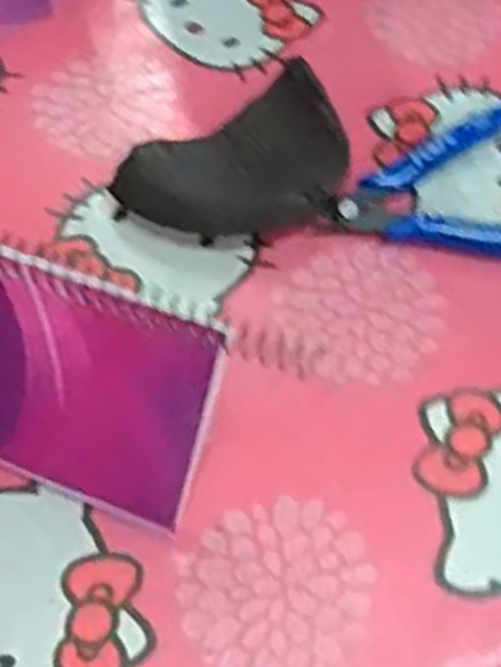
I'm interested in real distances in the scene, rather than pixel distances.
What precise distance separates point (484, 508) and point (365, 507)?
43 mm

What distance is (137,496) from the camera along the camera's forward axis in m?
0.367

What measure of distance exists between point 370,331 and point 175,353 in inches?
4.00

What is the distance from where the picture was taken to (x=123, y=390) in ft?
1.149

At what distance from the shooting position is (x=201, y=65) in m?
0.475

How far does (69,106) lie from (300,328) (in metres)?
0.160

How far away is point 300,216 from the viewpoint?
16.69 inches

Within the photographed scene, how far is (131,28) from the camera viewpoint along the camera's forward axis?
48.8 cm

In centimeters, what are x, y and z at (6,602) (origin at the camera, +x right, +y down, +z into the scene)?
(-8.4, 9.2, 35.4)

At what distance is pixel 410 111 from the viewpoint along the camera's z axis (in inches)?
18.09

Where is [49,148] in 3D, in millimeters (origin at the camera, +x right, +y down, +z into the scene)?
(-91, -84, 446)

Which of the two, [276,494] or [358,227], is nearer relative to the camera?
[276,494]

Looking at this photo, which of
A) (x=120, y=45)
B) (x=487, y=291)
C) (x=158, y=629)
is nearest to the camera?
(x=158, y=629)

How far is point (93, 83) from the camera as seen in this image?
47.0 cm

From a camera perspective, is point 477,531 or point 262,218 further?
point 262,218

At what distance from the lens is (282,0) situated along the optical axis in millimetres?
494

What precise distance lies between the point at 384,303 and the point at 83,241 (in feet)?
0.426

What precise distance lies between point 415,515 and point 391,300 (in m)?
0.090

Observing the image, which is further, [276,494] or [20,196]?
[20,196]

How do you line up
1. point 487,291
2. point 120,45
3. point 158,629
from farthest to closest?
point 120,45
point 487,291
point 158,629

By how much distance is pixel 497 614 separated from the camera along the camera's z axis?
35.3 cm

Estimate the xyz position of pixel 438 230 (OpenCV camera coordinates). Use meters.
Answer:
(0.079, -0.044, 0.421)

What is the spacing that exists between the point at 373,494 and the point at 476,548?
40 mm
